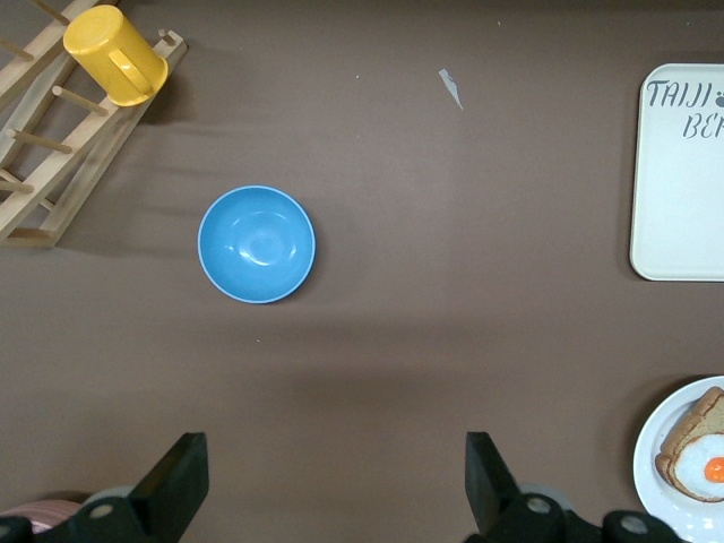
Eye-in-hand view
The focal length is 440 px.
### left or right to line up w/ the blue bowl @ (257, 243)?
Confirmed: left.

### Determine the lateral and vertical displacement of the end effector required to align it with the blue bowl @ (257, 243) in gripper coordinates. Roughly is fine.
The gripper should go 0.12 metres left and 0.07 metres up.

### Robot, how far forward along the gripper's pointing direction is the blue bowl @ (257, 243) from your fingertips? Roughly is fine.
0.38 metres forward.

